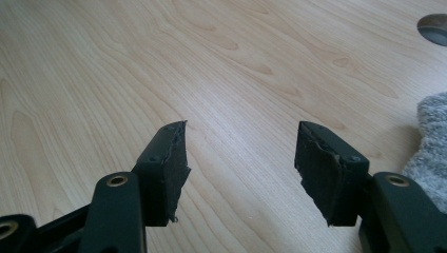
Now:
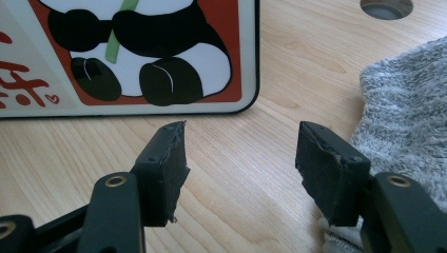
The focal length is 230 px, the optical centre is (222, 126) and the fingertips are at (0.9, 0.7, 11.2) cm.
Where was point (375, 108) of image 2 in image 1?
[438, 142]
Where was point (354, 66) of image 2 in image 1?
[408, 93]
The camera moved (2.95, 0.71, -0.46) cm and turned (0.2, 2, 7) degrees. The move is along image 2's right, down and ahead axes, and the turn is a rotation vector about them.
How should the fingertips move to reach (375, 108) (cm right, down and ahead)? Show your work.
Same point in image 1: (438, 142)
Lens distortion: small
Without the rotation = (438, 142) rotated by (-0.2, -2, -7) degrees = (424, 117)
Parallax in x = 424 - 375 = 49 px
Pixels from centre = 424 - 222 = 202 px
Depth = (focal length * move right - pixels from centre * move ahead) / parallax = (230 * 2.95 - 202 * (-0.46)) / 49 = (678.5 - (-92.92)) / 49 = 771.42 / 49 = 15.7 cm
Right of the camera ≈ 10.6 cm
Down from the camera ≈ -1.3 cm
Offset = (right, down, depth) - fingertips = (10.6, -1.3, 15.7) - (0.9, 0.7, 11.2) = (9.7, -2.0, 4.5) cm
Between the fingers? no
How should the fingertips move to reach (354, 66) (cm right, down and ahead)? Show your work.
Same point in image 1: (408, 93)
Lens distortion: small
Without the rotation = (408, 93) rotated by (-0.2, -2, -7) degrees = (390, 73)
Parallax in x = 390 - 354 = 36 px
Pixels from centre = 390 - 222 = 168 px
Depth = (focal length * move right - pixels from centre * move ahead) / parallax = (230 * 2.95 - 168 * (-0.46)) / 36 = (678.5 - (-77.28)) / 36 = 755.78 / 36 = 21.0 cm
Right of the camera = (x - centre x) * depth / focal length = (354 - 222) * 21.0 / 230 = 12.1 cm
Down from the camera = (y - centre y) * depth / focal length = (66 - 126) * 21.0 / 230 = -5.5 cm
Offset = (right, down, depth) - fingertips = (12.1, -5.5, 21.0) - (0.9, 0.7, 11.2) = (11.2, -6.2, 9.8) cm
Between the fingers? no
